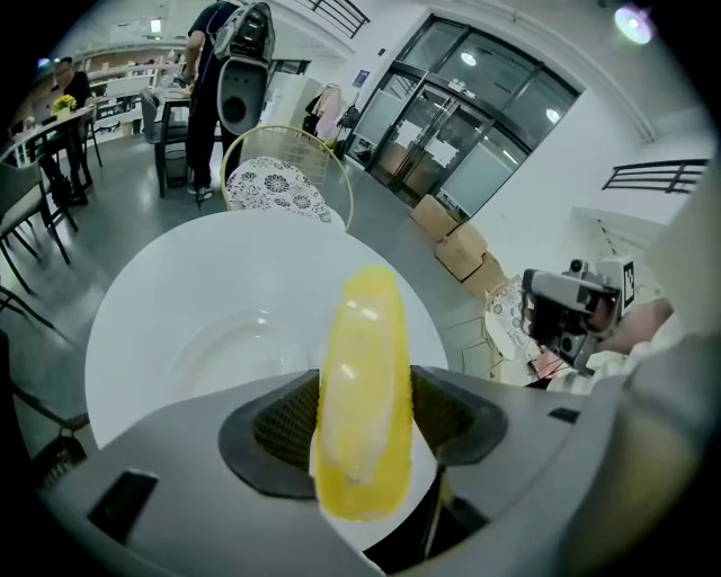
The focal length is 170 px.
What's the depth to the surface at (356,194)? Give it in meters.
2.495 meters.
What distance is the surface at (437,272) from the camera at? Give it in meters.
Roughly 2.300 meters.
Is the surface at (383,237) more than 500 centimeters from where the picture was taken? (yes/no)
No
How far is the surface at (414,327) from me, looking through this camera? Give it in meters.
0.293 meters.
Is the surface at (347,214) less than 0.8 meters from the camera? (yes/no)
No
